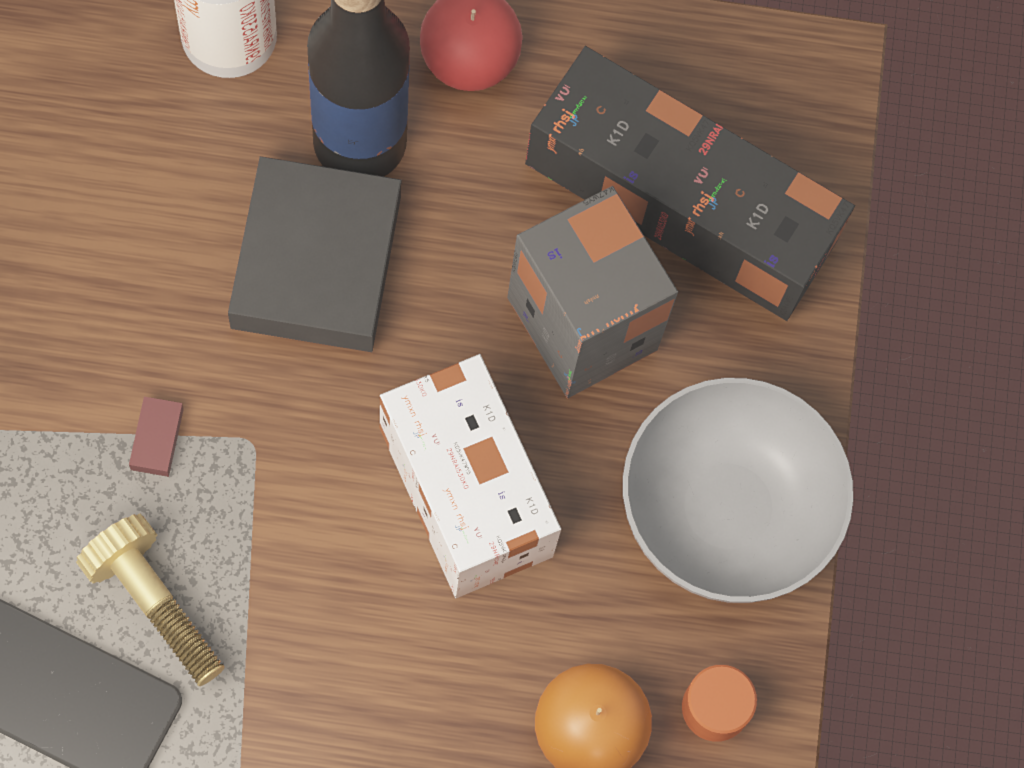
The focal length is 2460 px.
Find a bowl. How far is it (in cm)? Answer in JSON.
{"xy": [737, 490], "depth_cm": 151.2}
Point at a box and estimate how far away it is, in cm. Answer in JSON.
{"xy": [468, 476], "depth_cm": 143.5}
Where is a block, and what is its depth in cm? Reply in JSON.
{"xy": [156, 436], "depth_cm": 149.3}
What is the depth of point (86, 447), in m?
1.502
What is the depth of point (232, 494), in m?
1.498
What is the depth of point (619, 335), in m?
1.453
